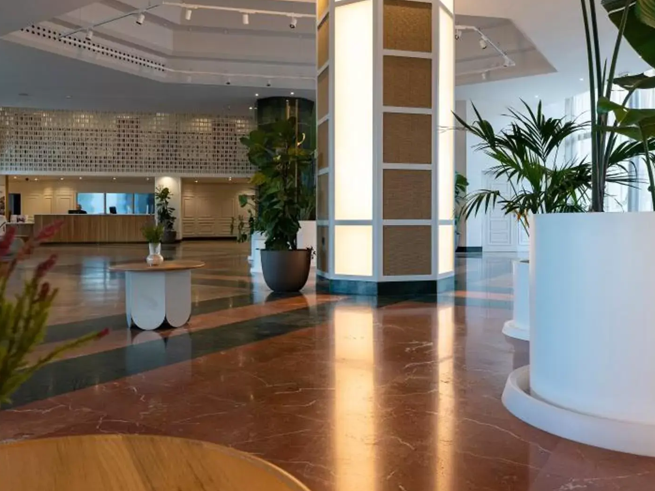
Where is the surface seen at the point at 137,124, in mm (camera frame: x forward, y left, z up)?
(20076, 6124, 3910)

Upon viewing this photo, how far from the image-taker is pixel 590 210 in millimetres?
2600

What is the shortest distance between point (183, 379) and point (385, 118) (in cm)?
411

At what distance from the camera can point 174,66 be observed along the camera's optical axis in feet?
45.5

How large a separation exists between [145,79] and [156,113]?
6399 millimetres

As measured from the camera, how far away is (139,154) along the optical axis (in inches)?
792

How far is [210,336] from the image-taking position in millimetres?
4784

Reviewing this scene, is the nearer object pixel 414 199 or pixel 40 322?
pixel 40 322

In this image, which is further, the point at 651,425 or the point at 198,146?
the point at 198,146

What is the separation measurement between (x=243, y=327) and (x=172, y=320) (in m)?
0.58

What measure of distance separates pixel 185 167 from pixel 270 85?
6880 millimetres

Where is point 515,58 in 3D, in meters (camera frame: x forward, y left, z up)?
(12.87, -3.92, 3.91)

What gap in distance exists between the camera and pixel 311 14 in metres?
10.7

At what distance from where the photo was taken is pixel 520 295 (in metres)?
4.73

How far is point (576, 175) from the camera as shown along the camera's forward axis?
358 centimetres

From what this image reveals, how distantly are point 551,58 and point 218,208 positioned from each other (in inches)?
607

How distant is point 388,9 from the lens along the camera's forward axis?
6.67 m

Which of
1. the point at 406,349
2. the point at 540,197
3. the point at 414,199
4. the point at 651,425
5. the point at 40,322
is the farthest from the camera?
the point at 414,199

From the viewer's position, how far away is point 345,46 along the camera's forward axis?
6973 mm

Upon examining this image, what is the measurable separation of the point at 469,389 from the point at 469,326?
1.90m

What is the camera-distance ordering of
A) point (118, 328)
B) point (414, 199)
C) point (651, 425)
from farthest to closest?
1. point (414, 199)
2. point (118, 328)
3. point (651, 425)

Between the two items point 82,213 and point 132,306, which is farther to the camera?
point 82,213

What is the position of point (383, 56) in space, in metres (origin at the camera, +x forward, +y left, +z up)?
(6.68, -0.61, 2.05)
